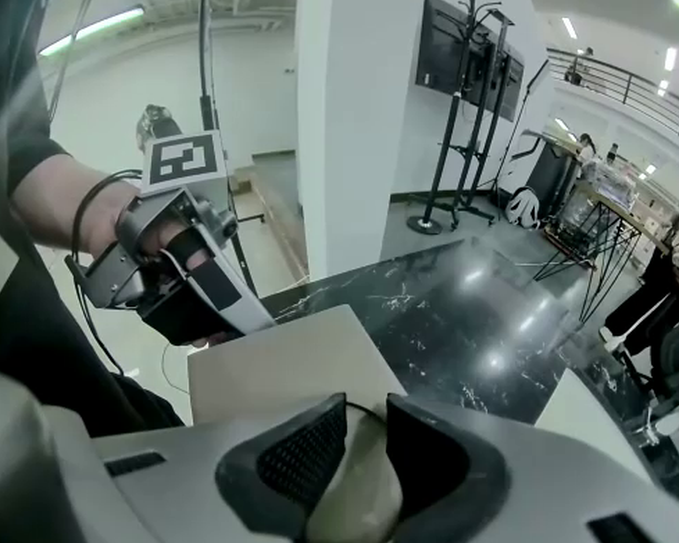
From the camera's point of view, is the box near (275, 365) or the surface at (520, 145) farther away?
the surface at (520, 145)

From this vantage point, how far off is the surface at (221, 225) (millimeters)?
approx. 188 millimeters

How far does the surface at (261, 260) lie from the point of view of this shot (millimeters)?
approx. 1492 millimeters

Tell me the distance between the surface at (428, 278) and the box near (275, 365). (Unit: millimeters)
approx. 242 millimeters

